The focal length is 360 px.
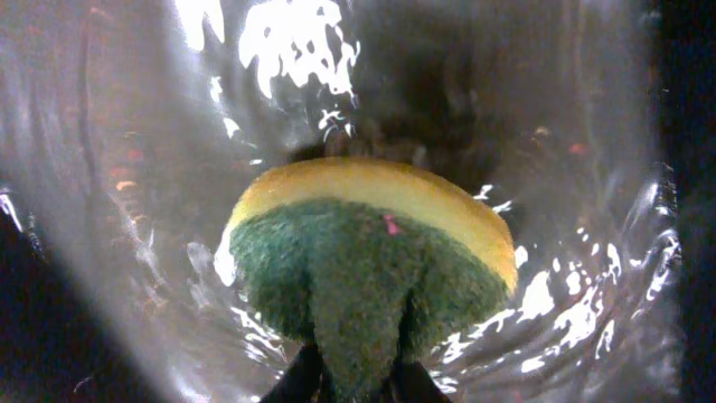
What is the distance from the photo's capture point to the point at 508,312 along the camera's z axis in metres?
0.109

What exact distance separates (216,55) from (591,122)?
0.304ft

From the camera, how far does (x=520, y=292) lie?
106mm

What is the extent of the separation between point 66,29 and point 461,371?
5.83 inches

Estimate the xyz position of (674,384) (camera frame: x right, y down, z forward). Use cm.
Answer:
(10.0, 5.8, 11.3)

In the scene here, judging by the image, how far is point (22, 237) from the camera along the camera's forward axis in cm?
11.2

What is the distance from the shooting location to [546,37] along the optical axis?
8.1cm

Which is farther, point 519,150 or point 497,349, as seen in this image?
point 497,349

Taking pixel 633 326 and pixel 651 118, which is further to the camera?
pixel 633 326

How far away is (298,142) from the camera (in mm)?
95

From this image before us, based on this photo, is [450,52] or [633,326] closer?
[450,52]

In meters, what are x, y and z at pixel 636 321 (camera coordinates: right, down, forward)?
(0.083, 0.036, 0.106)

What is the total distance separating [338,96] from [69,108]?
0.238ft

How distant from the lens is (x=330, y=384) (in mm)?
72

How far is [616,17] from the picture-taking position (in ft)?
0.258

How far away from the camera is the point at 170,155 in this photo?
0.099 m

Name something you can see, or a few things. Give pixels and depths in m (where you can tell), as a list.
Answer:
- glossy black tray [582, 134]: 0.088 m
- green-and-yellow sponge [369, 258]
